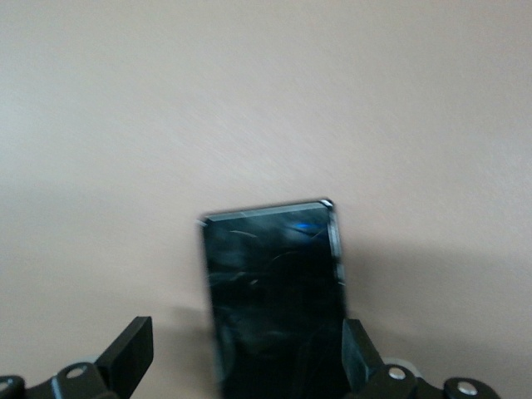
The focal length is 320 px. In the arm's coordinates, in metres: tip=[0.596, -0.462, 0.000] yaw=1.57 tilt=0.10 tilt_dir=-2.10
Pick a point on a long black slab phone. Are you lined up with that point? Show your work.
Long black slab phone: pixel (274, 299)
Where the gripper would land: (249, 321)
Offset right in the image: about 0.014 m
Offset up in the image: about 0.012 m
Image right, in the arm's axes = (cos(yaw), sin(yaw)) = (cos(1.57), sin(1.57)) = (0.001, 1.000)
Image up, in the arm's axes = (-sin(yaw), cos(yaw)) = (-1.000, 0.001)
Move = offset right * image right + offset up * image up = 0.014 * (0.001, 1.000) + 0.012 * (-1.000, 0.001) = (-0.012, 0.014) m
Target = tip + move = (0.596, -0.462) + (-0.012, 0.014) = (0.584, -0.448) m
Length of the move = sqrt((-0.012)^2 + 0.014^2) = 0.018 m
Lined up (within 0.02 m)? 0.018 < 0.02, so yes
